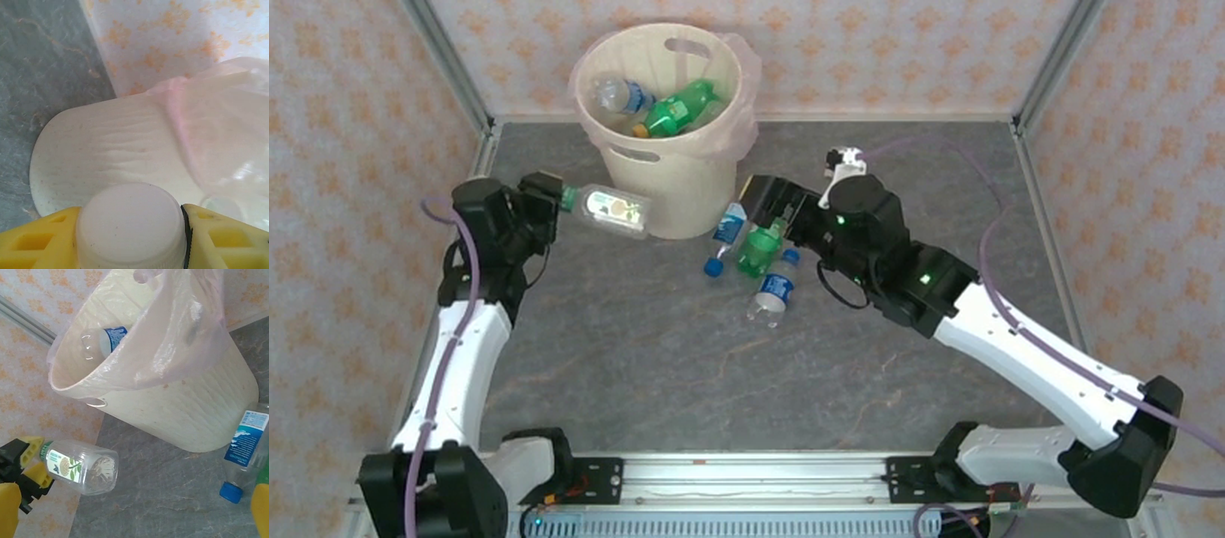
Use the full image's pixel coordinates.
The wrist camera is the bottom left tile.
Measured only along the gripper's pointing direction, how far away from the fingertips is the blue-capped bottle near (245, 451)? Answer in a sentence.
Measured along the approach axis, the fingertips are short of the blue-capped bottle near (245, 451) by 212 mm.
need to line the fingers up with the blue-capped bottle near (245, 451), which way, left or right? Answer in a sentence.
Measured against the claw, the blue-capped bottle near (245, 451) lies right.
